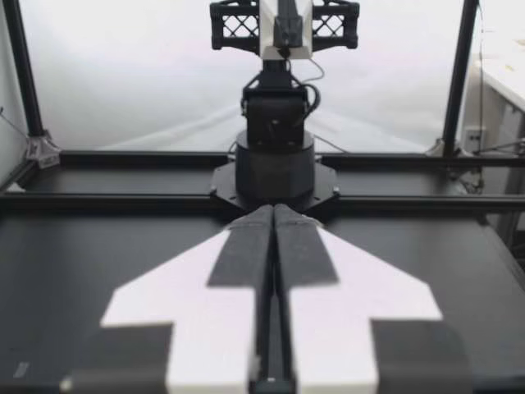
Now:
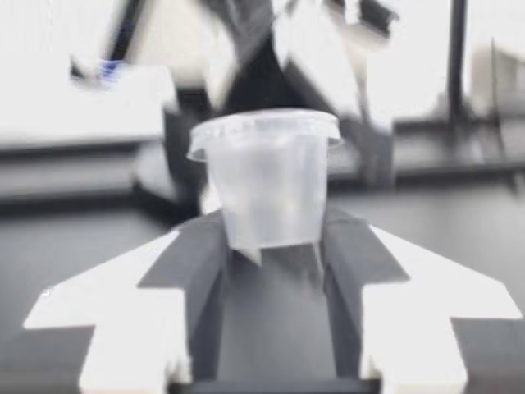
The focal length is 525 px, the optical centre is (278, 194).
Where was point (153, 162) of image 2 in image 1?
[223, 174]
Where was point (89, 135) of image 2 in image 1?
[155, 135]
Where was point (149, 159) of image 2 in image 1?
[220, 171]
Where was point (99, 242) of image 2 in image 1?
[191, 233]
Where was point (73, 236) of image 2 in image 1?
[170, 226]
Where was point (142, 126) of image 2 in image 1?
[199, 131]
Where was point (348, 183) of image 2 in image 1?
[364, 206]
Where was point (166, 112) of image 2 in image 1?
[240, 141]
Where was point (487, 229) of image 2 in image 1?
[457, 252]
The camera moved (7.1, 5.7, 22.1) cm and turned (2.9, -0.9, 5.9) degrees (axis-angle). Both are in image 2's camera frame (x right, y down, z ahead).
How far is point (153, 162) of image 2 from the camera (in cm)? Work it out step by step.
Match in image 1: (223, 174)
Lens distortion: small
Without the rotation = (223, 174) rotated by (-2.9, 0.9, -5.9) degrees = (231, 206)
Disparity in x = 231 - 153 = 78 px
Pixels from centre = 231 - 278 = -47 px
Depth = (focal length · move right - pixels from centre · move ahead) / disparity = (525 · 7.1 - (-47) · 22.1) / 78 = (3727.5 - (-1038.7)) / 78 = 4766.2 / 78 = 61.1 cm
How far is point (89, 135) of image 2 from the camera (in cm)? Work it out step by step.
Match in image 1: (155, 135)
Lens distortion: small
Without the rotation = (155, 135) rotated by (-2.9, 0.9, -5.9) degrees = (160, 174)
Disparity in x = 160 - 89 = 71 px
Pixels from centre = 160 - 278 = -118 px
Depth = (focal length · move right - pixels from centre · move ahead) / disparity = (525 · 7.1 - (-118) · 22.1) / 71 = (3727.5 - (-2607.8)) / 71 = 6335.3 / 71 = 89.2 cm
